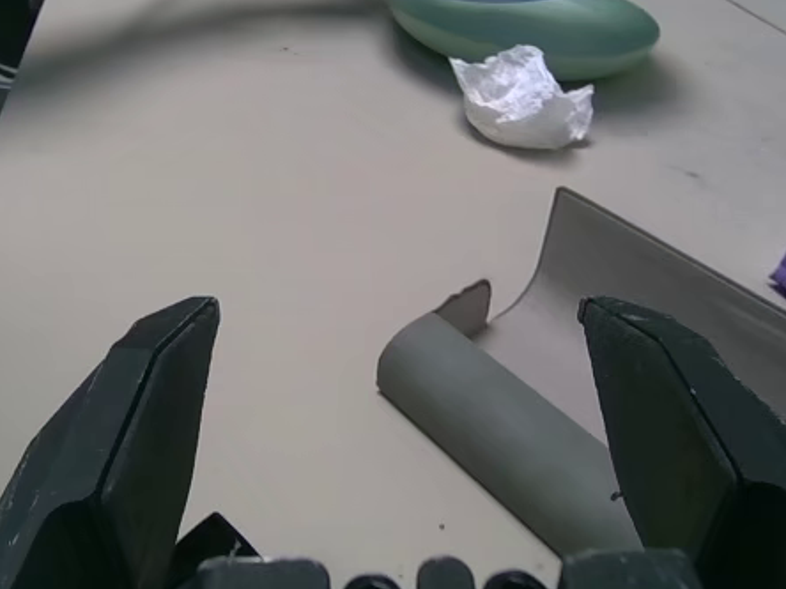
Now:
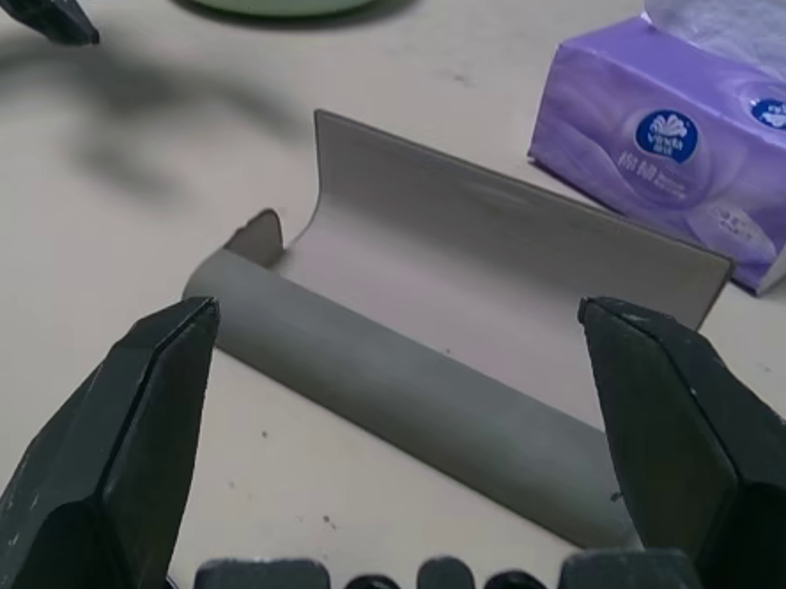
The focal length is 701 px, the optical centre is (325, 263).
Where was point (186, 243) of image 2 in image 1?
[386, 292]
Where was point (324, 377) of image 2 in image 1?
[523, 480]
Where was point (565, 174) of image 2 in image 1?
out of view
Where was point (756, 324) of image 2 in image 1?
out of view
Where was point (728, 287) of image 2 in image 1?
out of view
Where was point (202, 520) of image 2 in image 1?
out of view
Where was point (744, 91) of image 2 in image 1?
out of view
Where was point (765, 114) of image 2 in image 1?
out of view
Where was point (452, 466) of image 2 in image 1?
out of view
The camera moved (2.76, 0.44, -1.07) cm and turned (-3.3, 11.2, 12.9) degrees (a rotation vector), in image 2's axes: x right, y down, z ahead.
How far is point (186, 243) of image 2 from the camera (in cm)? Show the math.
Match in image 1: (386, 292)
Lens distortion: small
With the camera's turn undone = (386, 292) rotated by (3.3, -11.2, -12.9) degrees = (250, 253)
Disparity in x = 250 - 186 = 64 px
Pixels from centre = 250 - 325 = -75 px
Depth = (focal length × move right - pixels from centre × move ahead) / disparity = (701 × 2.76 - (-75) × (-1.07)) / 64 = (1934.76 - 80.25) / 64 = 1854.51 / 64 = 29.0 cm
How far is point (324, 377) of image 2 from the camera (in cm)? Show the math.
Match in image 1: (523, 480)
Lens distortion: small
With the camera's turn undone = (523, 480) rotated by (3.3, -11.2, -12.9) degrees = (417, 397)
Disparity in x = 417 - 324 = 93 px
Pixels from centre = 417 - 325 = 92 px
Depth = (focal length × move right - pixels from centre × move ahead) / disparity = (701 × 2.76 - 92 × (-1.07)) / 93 = (1934.76 - (-98.44)) / 93 = 2033.2 / 93 = 21.9 cm
